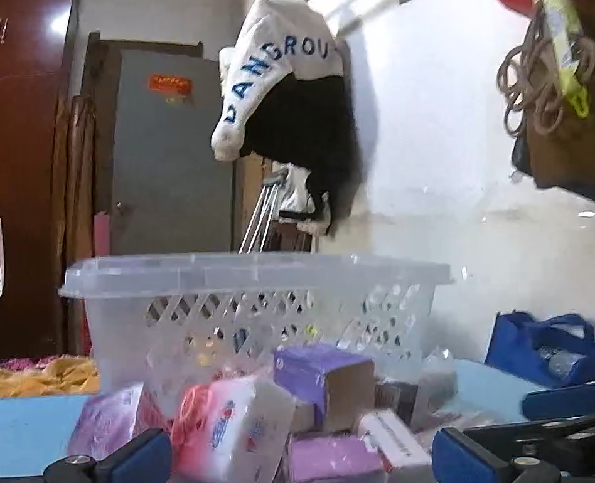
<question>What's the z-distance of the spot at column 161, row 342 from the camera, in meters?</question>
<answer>The camera is separated from the spot at column 161, row 342 by 0.268 m.</answer>
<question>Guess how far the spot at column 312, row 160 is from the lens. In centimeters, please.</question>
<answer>From the viewpoint of this photo, the spot at column 312, row 160 is 150.1 cm away.</answer>
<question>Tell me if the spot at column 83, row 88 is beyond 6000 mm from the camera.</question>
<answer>No</answer>
